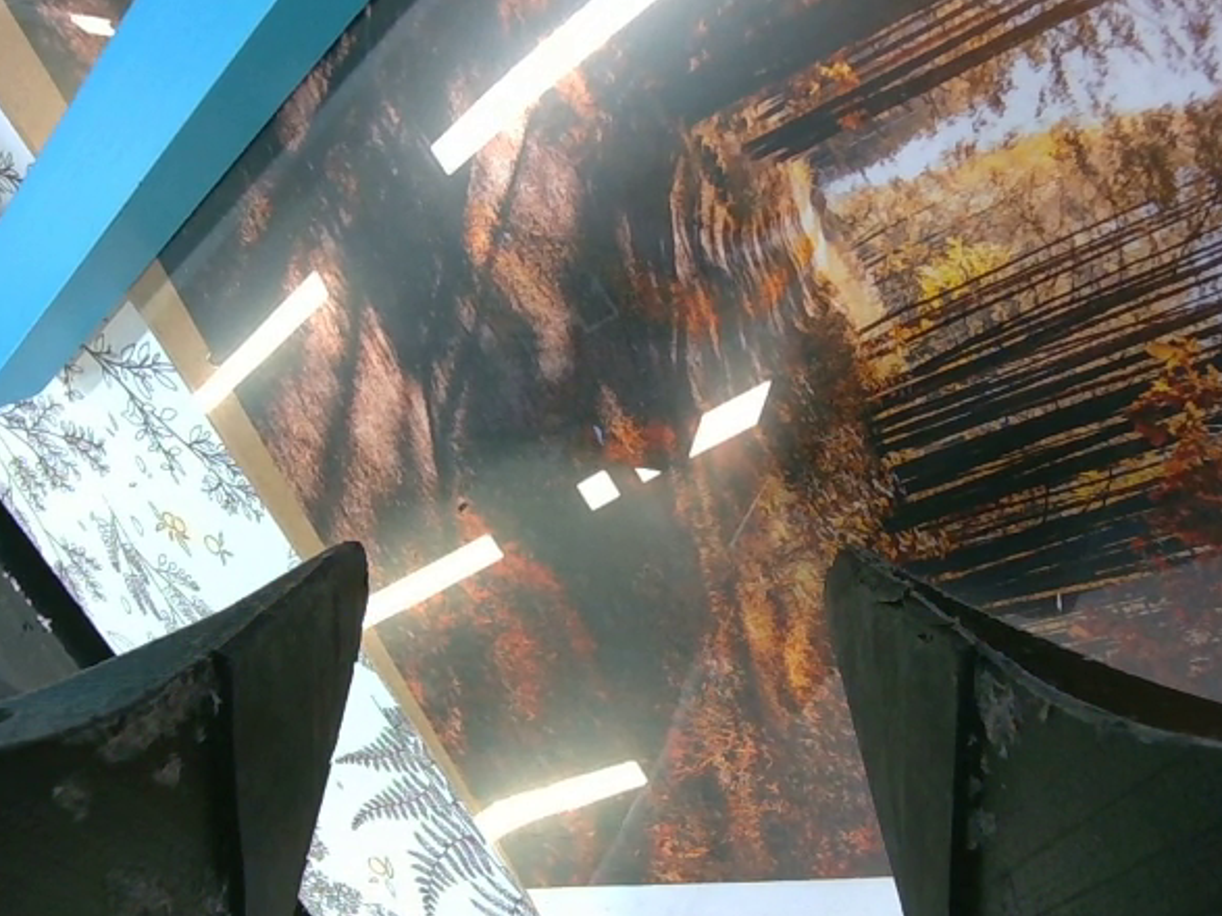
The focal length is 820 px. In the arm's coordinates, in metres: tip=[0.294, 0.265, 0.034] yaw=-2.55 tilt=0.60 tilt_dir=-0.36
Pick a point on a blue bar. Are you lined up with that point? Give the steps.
Blue bar: pixel (209, 51)
Going straight down, the gripper lands at: (632, 517)
Error right in the image ≈ -0.071 m
Error up in the image ≈ 0.086 m
Image right, in the arm's axes = (cos(yaw), sin(yaw)) = (cos(-2.55), sin(-2.55)) = (-0.830, -0.558)
Image up, in the arm's axes = (-sin(yaw), cos(yaw)) = (0.558, -0.830)
Move = error right · image right + error up · image up = -0.071 · (-0.830, -0.558) + 0.086 · (0.558, -0.830) = (0.107, -0.032) m
Target = tip + move = (0.294, 0.265) + (0.107, -0.032) = (0.401, 0.233) m
Distance to move = √(0.107² + (-0.032)²) = 0.112 m
Lined up (within 0.02 m)? 0.112 ≥ 0.02, so no
